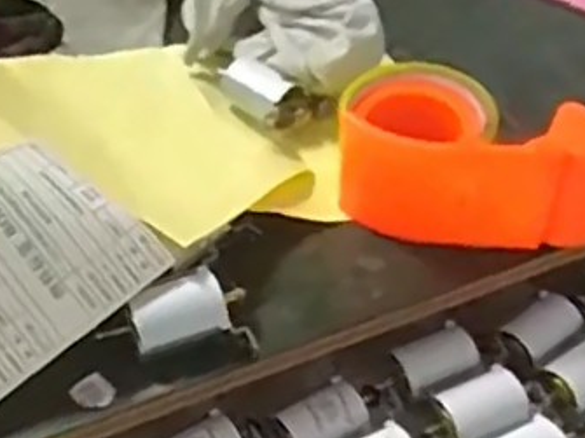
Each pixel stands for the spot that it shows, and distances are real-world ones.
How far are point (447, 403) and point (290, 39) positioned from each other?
25.5cm

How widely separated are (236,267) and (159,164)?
6.31 inches

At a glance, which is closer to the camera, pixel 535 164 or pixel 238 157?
pixel 535 164

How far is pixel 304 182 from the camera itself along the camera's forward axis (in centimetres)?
60.8

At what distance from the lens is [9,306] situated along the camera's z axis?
477mm

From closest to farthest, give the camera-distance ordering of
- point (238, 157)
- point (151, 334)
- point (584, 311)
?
point (151, 334) < point (584, 311) < point (238, 157)

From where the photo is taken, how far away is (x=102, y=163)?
0.68 metres

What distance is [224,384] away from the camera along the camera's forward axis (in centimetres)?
52.1

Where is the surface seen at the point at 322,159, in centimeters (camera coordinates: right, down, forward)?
(1.9, -3.7, 63.8)

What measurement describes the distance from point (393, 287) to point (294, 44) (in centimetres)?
18.6

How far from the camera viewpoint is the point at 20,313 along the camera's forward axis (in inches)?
18.79

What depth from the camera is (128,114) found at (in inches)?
26.64

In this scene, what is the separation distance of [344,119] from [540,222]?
4.90 inches

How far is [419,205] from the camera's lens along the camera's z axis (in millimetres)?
576

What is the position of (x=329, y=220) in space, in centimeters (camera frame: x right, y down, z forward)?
(2.2, 0.1, 60.6)

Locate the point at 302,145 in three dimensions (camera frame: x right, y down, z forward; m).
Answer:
(0.007, -0.047, 0.652)

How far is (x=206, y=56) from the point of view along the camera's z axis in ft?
2.29

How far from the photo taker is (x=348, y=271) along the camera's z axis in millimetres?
571

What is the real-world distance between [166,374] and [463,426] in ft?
0.55

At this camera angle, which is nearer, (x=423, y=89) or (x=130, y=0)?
(x=423, y=89)

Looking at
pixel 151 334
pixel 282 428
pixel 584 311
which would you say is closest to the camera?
pixel 151 334

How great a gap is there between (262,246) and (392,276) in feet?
0.25

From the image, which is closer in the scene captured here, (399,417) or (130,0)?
(399,417)
